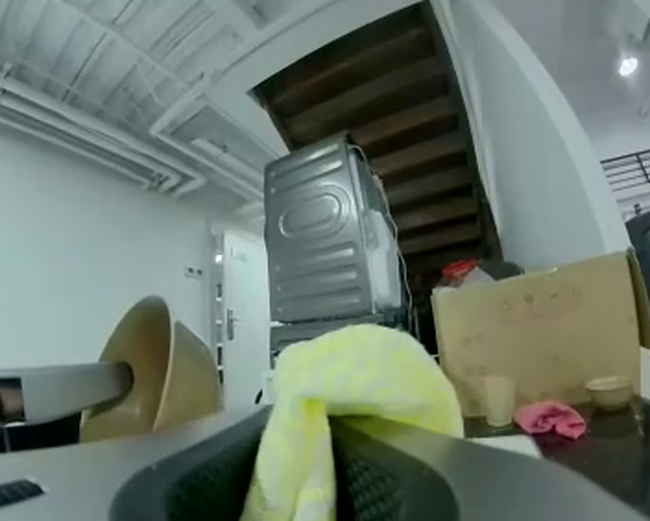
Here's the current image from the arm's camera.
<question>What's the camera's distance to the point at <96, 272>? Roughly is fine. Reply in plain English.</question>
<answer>Looking through the camera, the point at <96, 272> is about 167 centimeters away.</answer>
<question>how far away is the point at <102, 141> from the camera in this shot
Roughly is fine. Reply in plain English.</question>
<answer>Seen from the camera, the point at <102, 141> lies at a depth of 163 centimeters.</answer>
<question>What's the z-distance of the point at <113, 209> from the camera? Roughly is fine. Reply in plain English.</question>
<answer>The point at <113, 209> is at a depth of 189 centimeters.</answer>
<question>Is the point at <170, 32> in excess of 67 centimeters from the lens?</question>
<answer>Yes</answer>
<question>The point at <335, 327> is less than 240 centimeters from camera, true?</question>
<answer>Yes</answer>
